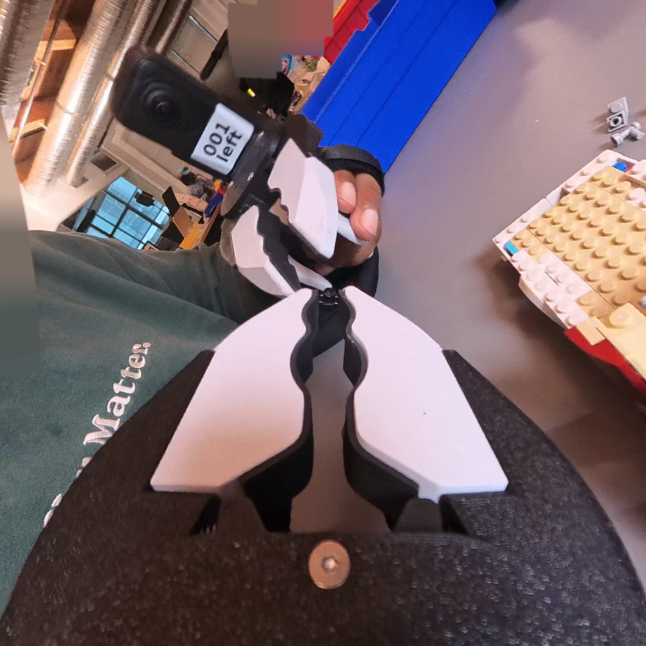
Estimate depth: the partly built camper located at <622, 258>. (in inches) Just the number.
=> 5.3
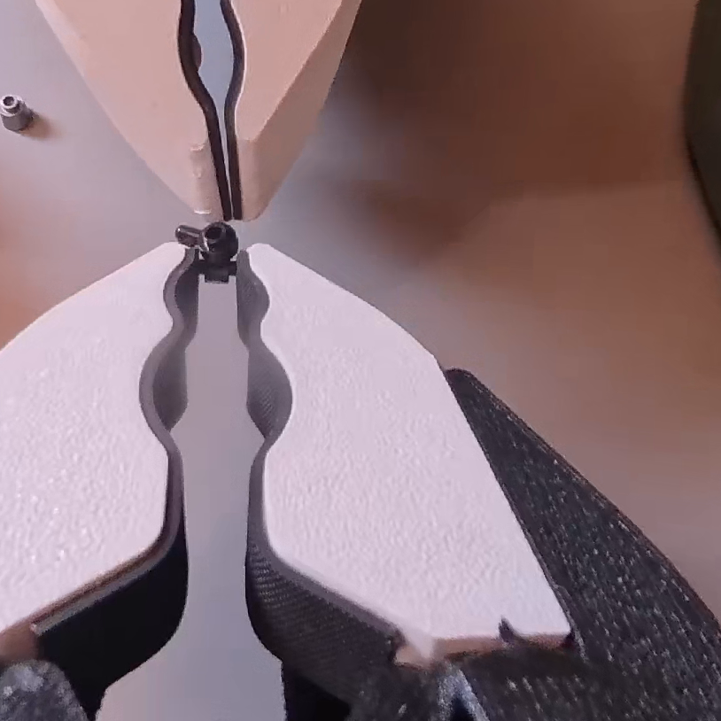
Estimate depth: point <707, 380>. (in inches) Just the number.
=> 8.4
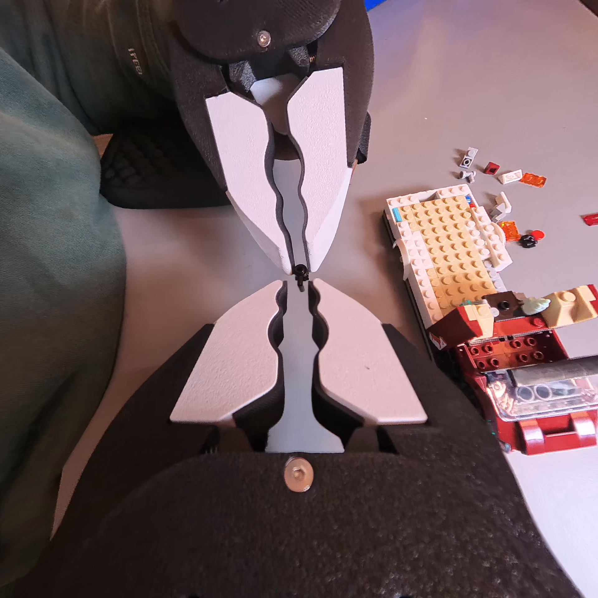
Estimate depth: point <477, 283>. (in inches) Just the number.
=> 6.7
